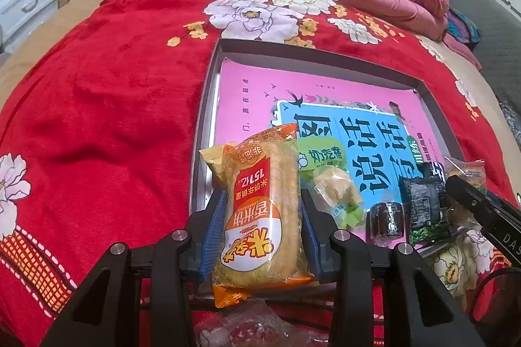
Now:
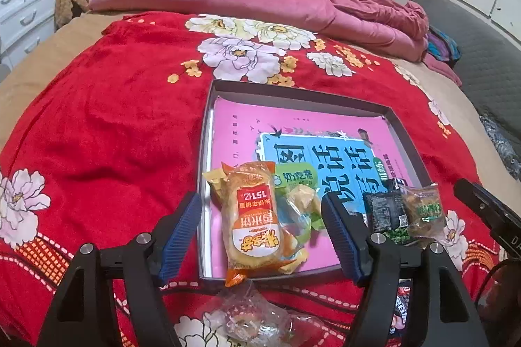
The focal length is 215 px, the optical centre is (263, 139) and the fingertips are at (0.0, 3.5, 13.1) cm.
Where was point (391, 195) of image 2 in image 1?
[431, 182]
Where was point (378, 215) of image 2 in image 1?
[417, 206]
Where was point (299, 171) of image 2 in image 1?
[327, 149]
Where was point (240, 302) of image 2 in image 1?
[248, 322]
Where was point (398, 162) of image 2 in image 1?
[432, 142]
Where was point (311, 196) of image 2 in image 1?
[347, 182]
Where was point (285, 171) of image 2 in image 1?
[311, 148]
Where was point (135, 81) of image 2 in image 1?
[131, 47]
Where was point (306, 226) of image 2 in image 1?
[341, 222]
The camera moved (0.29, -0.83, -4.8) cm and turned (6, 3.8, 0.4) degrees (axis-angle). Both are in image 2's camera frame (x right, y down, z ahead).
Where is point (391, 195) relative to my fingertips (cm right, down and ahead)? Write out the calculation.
Same point in image 1: (431, 182)
Lens distortion: too large to triangulate
Estimated depth ≈ 21.4 cm
Right of the camera ≈ 15.1 cm
Down from the camera ≈ 6.6 cm
Offset = (right, down, depth) - fingertips = (15.1, 6.6, 21.4) - (0.0, 3.5, 13.1) = (15.1, 3.1, 8.3) cm
Between the fingers? no
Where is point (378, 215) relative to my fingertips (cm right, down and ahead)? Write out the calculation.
Same point in image 1: (417, 206)
Lens distortion: too large to triangulate
Estimated depth ≈ 20.2 cm
Right of the camera ≈ 12.7 cm
Down from the camera ≈ 8.4 cm
Offset = (right, down, depth) - fingertips = (12.7, 8.4, 20.2) - (0.0, 3.5, 13.1) = (12.7, 4.9, 7.1) cm
Between the fingers? no
